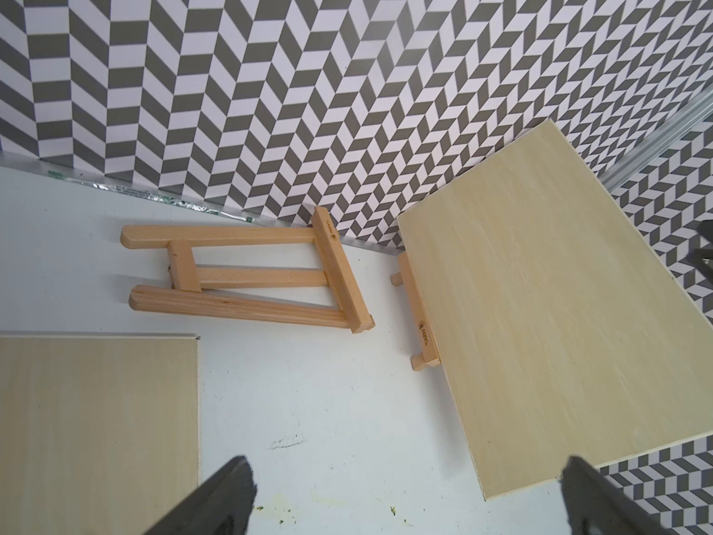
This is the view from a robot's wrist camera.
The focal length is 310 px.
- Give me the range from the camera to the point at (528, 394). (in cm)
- 36.5 centimetres
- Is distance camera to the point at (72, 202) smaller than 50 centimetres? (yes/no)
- Yes
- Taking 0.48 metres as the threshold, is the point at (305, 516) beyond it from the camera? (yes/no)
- No
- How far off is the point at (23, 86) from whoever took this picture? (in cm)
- 32.1 centimetres
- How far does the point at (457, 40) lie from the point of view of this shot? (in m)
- 0.373 metres
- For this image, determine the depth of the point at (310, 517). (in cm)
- 31.0 centimetres
